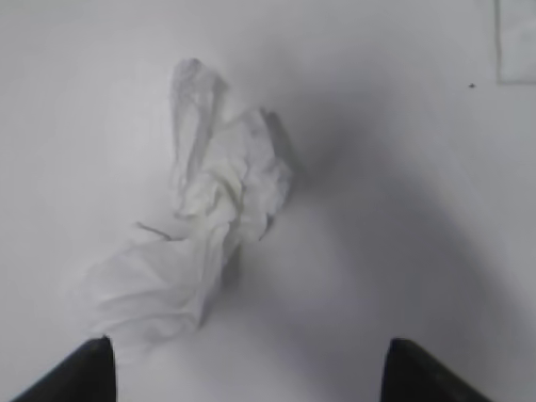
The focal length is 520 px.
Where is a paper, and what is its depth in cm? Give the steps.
Position in the image: (147, 293)
Endpoints: (131, 361), (238, 117)
Apparent span = √((238 - 131)² + (361 - 117)²) = 266 px
Actual span ≈ 10.6 cm
Depth = focal length · actual span / apparent span = 520 · 10.6 / 266 = 20.7 cm
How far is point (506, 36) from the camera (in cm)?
19.3
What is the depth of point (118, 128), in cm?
19.8
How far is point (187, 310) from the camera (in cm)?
19.8
